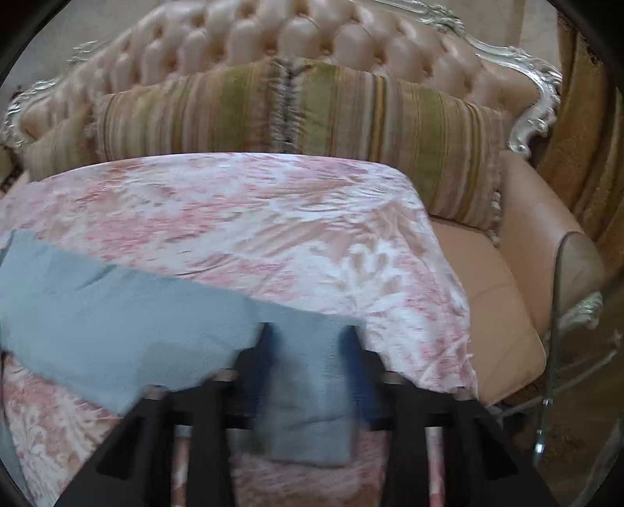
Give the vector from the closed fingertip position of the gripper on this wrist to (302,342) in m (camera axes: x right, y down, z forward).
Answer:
(-0.004, 0.005, 0.004)

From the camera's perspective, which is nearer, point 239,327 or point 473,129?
point 239,327

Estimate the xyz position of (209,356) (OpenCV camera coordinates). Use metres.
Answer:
(-0.056, 0.049, 0.122)

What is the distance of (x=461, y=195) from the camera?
45.7cm

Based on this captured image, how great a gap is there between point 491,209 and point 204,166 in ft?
2.115

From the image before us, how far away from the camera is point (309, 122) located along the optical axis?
0.418m

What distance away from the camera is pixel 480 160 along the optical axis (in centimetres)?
41.2

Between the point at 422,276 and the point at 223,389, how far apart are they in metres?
0.156

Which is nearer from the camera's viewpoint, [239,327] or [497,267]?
[239,327]

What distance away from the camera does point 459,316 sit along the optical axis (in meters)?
0.152

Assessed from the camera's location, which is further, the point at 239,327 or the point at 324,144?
the point at 324,144

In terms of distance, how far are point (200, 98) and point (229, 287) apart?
0.445 metres

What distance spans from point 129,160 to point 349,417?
36.5 cm

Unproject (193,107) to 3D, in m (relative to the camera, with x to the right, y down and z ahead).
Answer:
(-0.233, -0.328, 0.364)

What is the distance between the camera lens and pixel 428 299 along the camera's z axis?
15.7cm

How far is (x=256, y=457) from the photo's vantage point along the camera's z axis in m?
0.096

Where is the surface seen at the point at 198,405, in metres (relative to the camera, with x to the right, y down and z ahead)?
(-0.034, 0.043, 0.061)

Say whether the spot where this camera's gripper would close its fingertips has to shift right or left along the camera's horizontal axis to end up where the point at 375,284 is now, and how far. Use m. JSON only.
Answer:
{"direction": "right", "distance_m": 0.045}

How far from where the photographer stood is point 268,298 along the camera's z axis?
0.149 m

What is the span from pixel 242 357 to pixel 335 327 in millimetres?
65

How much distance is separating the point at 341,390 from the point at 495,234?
2.164 ft

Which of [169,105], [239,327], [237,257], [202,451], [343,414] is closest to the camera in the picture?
[202,451]

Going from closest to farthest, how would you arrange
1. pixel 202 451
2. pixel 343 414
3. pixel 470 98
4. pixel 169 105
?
1. pixel 202 451
2. pixel 343 414
3. pixel 169 105
4. pixel 470 98

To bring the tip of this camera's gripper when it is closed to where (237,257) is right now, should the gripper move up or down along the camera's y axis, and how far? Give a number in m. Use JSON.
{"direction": "up", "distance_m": 0.045}

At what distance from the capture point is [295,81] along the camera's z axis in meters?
0.379

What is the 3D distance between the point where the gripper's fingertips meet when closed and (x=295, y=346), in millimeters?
11

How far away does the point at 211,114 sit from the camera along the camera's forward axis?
37.5 cm
